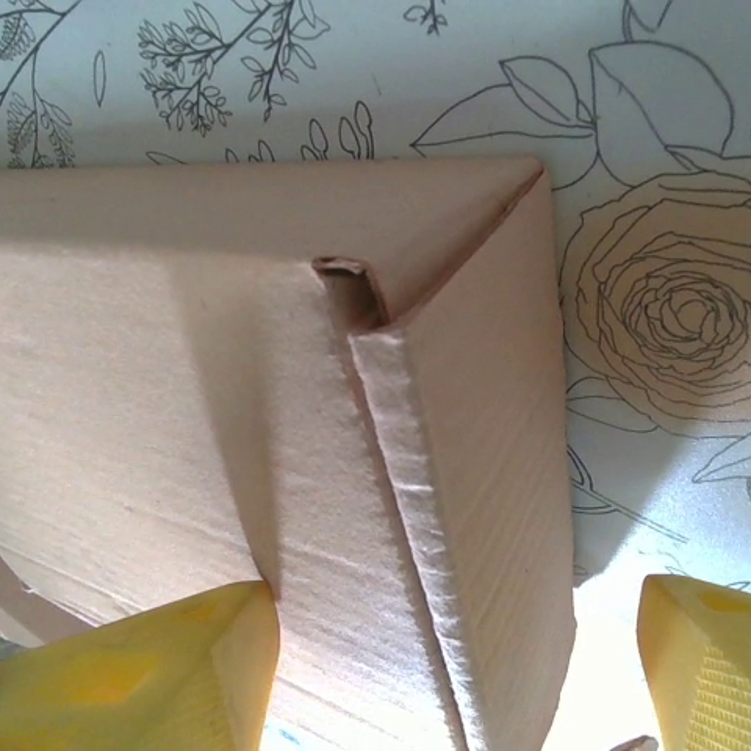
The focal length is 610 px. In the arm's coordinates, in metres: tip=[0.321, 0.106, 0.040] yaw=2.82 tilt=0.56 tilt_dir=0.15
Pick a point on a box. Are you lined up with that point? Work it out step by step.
Box: pixel (226, 374)
Where the gripper would land: (459, 607)
Offset right in the image ≈ -0.025 m
Offset up in the image ≈ 0.042 m
Image right, in the arm's axes = (cos(yaw), sin(yaw)) = (cos(2.82), sin(2.82)) = (-0.949, 0.316)
Image up, in the arm's axes = (-sin(yaw), cos(yaw)) = (-0.316, -0.949)
Move = offset right · image right + offset up · image up = -0.025 · (-0.949, 0.316) + 0.042 · (-0.316, -0.949) = (0.010, -0.048) m
New position = tip + move = (0.321, 0.106) + (0.010, -0.048) = (0.331, 0.058) m
Length of the move = √(0.010² + (-0.048)²) = 0.049 m
Lined up (within 0.02 m)? 0.049 ≥ 0.02, so no
